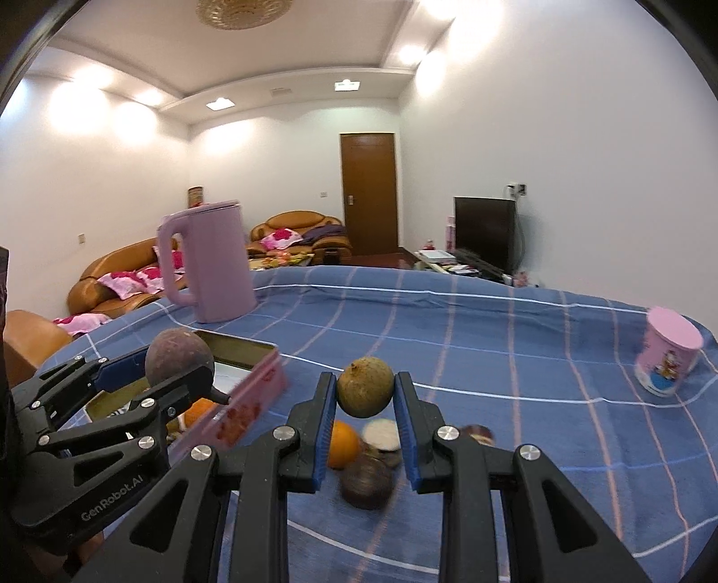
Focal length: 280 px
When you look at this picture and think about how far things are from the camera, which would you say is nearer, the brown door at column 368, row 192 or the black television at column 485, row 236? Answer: The black television
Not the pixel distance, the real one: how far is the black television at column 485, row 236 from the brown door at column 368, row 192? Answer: 294.4 cm
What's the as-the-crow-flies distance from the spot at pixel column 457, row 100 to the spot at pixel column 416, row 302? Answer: 246.0 cm
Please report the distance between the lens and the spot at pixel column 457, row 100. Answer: 183.0 cm
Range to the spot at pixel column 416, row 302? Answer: 40.9 cm
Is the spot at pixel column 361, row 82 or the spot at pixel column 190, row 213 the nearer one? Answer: The spot at pixel column 190, row 213
